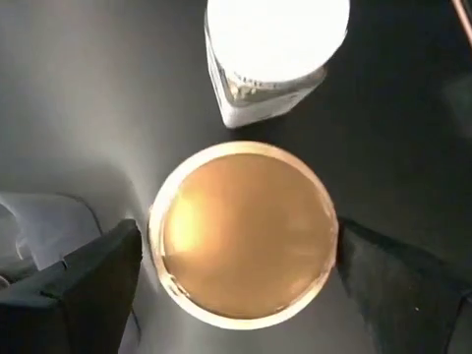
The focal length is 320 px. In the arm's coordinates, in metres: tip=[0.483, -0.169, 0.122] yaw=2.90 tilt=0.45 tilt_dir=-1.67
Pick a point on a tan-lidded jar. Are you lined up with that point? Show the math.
Tan-lidded jar: at (244, 231)
Where the gripper would land: (236, 235)
Offset right in the picture ≈ 0.002 m
Offset up in the picture ≈ 0.001 m
Picture right, in the arm's axes = (cos(yaw), sin(yaw)) = (cos(2.90), sin(2.90)) = (-0.971, 0.239)
Picture up, in the arm's axes = (-sin(yaw), cos(yaw)) = (-0.239, -0.971)
Move = offset right × picture right + offset up × picture up = 0.002 × (-0.971, 0.239) + 0.001 × (-0.239, -0.971) = (-0.002, 0.000) m
New position = tip + move = (0.483, -0.169) + (-0.002, 0.000) = (0.481, -0.169) m
Distance to move = √((-0.002)² + 0.000²) = 0.002 m
Lined up (within 0.02 m)? 0.002 < 0.02, so yes
